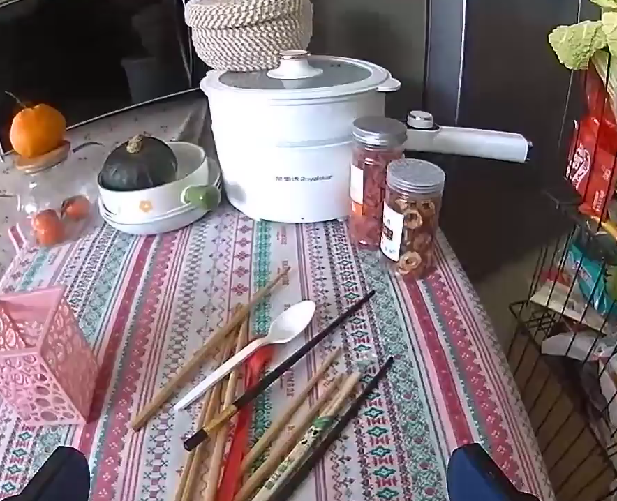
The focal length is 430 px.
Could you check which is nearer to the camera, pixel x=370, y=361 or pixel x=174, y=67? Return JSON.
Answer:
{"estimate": "pixel x=370, y=361"}
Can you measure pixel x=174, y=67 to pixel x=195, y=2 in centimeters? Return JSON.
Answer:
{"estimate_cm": 18.9}
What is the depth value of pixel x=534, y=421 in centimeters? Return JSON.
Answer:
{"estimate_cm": 51.9}
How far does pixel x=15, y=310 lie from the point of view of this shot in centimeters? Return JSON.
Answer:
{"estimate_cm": 30.5}
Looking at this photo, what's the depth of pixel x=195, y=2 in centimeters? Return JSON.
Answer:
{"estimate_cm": 48.7}
